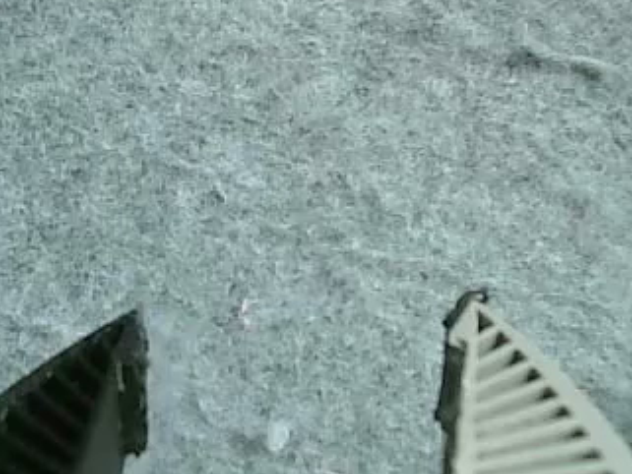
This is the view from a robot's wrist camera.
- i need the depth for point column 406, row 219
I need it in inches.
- About 7.3 in
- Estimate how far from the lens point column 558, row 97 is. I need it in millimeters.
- About 194 mm
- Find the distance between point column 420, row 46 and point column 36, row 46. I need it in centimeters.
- About 7.9 cm
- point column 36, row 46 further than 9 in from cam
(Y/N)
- N
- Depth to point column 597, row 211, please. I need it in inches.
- About 7.6 in
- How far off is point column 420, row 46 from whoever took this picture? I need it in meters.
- About 0.189 m
